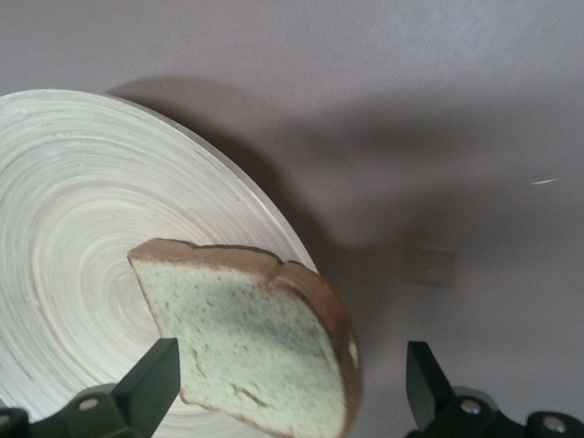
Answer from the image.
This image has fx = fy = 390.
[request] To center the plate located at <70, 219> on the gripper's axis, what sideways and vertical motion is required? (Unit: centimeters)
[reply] Move 15.5 cm to the left and 4.3 cm up.
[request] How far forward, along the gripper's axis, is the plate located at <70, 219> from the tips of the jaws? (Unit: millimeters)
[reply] 96 mm forward.
